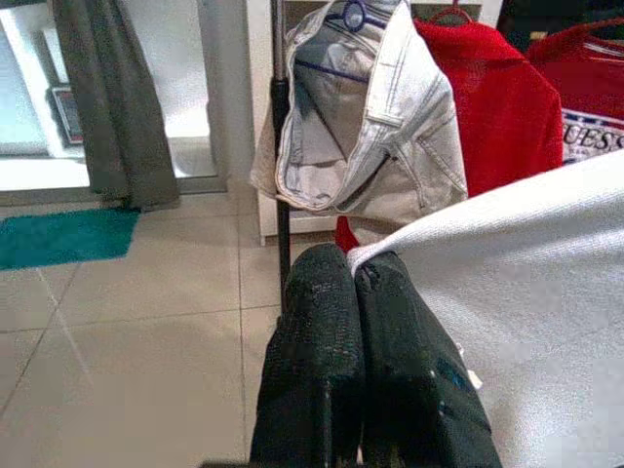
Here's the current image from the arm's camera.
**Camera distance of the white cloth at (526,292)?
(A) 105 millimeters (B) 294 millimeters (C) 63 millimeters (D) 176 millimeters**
A

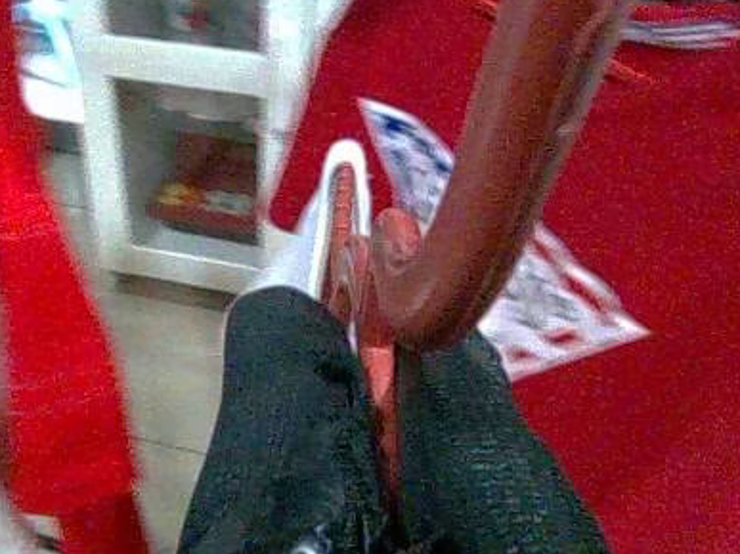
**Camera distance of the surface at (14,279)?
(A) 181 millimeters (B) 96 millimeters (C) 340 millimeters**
C

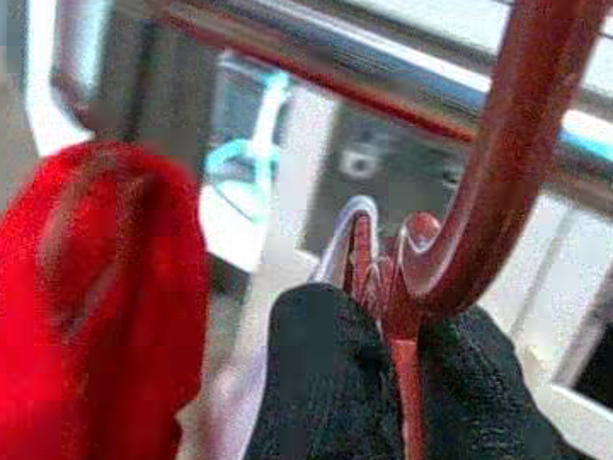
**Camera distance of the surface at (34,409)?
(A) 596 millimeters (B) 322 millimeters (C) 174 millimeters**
C

